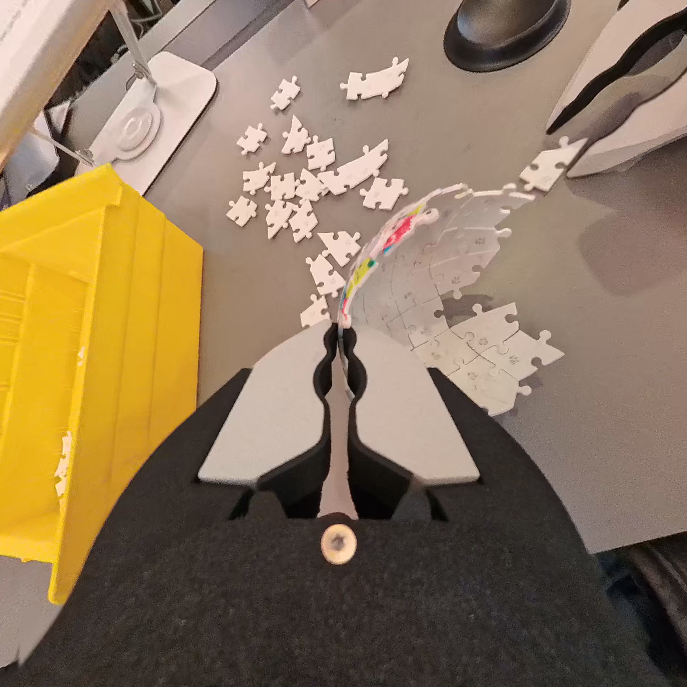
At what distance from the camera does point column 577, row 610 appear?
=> 0.045m
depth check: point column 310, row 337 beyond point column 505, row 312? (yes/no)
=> No
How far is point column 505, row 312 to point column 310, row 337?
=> 0.131m
